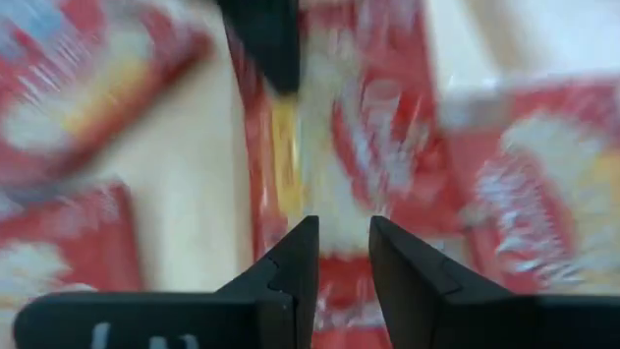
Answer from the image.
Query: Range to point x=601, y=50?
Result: ~20.5cm
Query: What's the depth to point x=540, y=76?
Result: ~20.2cm
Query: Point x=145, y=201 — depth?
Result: ~19.3cm
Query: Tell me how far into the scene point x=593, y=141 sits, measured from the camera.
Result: ~15.9cm
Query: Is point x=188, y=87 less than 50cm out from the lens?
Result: yes
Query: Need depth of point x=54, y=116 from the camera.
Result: ~21.9cm
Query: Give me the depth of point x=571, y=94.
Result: ~17.3cm
